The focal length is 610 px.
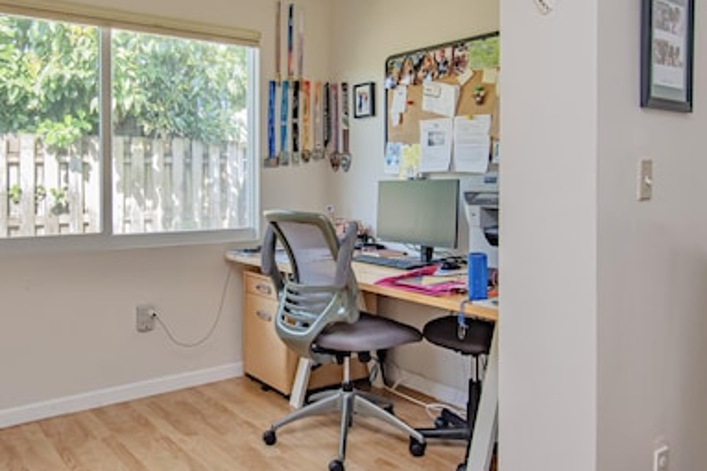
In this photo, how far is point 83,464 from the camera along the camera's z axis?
2.42 meters

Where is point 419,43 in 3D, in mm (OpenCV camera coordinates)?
(347, -1031, 3250)

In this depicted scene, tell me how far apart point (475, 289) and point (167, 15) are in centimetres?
213

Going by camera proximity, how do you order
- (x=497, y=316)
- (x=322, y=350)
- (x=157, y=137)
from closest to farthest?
(x=497, y=316), (x=322, y=350), (x=157, y=137)

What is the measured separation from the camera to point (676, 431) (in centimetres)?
208

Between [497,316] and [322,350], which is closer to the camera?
[497,316]

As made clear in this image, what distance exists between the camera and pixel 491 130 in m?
2.95

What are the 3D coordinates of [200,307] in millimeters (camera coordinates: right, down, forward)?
(-870, 405, 3379)

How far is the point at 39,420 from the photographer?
2816 millimetres

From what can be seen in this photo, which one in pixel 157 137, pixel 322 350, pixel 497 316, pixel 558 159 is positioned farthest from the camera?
pixel 157 137

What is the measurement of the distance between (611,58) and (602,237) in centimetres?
47

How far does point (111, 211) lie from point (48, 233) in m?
0.33

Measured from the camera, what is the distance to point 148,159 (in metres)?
3.16

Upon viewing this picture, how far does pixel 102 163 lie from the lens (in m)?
2.97

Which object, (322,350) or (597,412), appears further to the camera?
(322,350)

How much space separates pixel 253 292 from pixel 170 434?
916mm

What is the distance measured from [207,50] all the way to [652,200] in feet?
7.94

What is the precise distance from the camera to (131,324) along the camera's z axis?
311 centimetres

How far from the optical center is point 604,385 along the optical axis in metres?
1.74

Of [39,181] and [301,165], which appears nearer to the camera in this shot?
[39,181]

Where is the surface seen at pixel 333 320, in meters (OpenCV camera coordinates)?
(-0.09, 0.35, 2.58)

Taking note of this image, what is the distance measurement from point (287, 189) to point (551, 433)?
225cm

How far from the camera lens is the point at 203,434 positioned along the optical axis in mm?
2761
